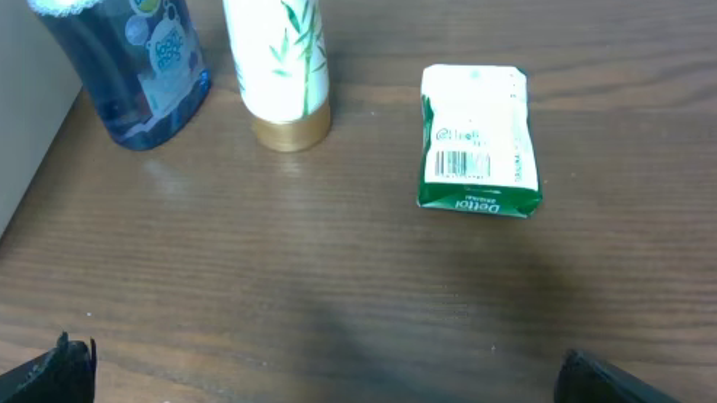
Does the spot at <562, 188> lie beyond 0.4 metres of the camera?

No

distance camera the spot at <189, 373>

0.197 metres

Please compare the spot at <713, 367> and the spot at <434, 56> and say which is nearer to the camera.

The spot at <713, 367>

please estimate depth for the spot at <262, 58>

0.223 metres

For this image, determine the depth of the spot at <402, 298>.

0.218 metres

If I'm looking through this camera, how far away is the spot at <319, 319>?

0.212 metres

